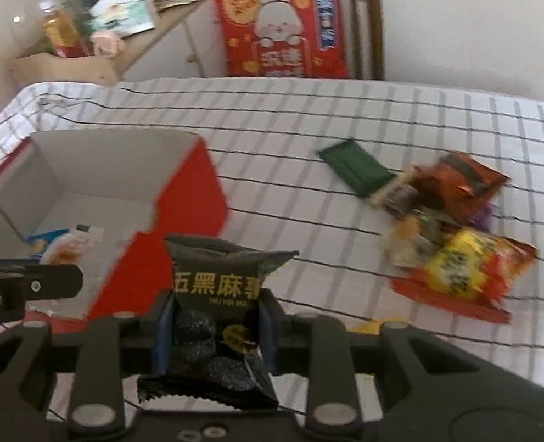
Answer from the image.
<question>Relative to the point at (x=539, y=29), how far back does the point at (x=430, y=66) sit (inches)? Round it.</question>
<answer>approx. 9 inches</answer>
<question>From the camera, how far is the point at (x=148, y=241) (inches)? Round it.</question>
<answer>approx. 12 inches</answer>
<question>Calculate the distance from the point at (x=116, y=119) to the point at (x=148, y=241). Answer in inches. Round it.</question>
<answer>approx. 16 inches</answer>
